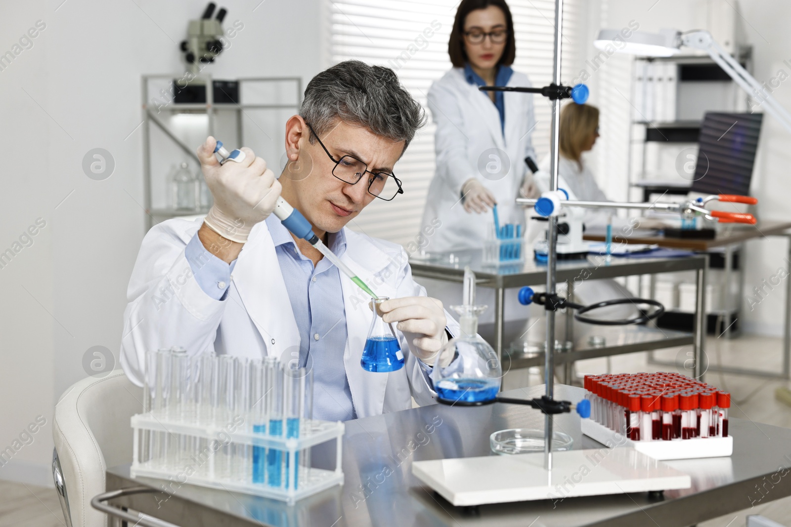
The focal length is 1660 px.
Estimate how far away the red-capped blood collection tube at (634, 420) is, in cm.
176.7
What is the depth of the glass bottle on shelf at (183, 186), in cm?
405.3
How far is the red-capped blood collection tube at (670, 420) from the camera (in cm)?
176.7
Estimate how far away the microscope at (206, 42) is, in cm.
409.5
